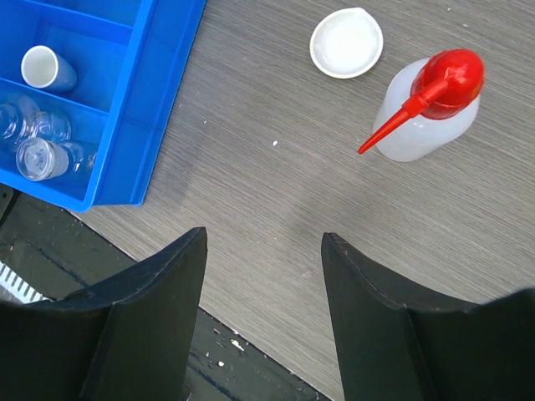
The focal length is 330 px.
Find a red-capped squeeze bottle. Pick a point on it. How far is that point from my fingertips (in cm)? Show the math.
Where the fingertips would meet: at (262, 239), depth ≈ 14.9 cm
Red-capped squeeze bottle: at (430, 106), depth ≈ 18.4 cm
Forward = object depth − fingertip depth = 18.4 − 14.9 = 3.5 cm
Right of the fingertips ≈ 9.4 cm
Down from the fingertips ≈ -7.1 cm
Straight-line distance = √(forward² + right² + down²) = √(3.5² + 9.4² + (-7.1)²) = 12.3 cm
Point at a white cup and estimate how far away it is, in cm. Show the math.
Position in the image: (45, 70)
Edges: (37, 87), (60, 56)
Size in pixels = √((60 − 37)² + (87 − 56)²) = 39 px
Physical size ≈ 4.2 cm
Depth = focal length × physical size ÷ size in pixels = 330 × 4.2 ÷ 39 = 35.5 cm
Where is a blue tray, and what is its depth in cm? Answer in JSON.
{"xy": [136, 79], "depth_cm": 28.8}
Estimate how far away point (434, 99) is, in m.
0.172
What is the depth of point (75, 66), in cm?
38.0
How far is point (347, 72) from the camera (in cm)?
30.5
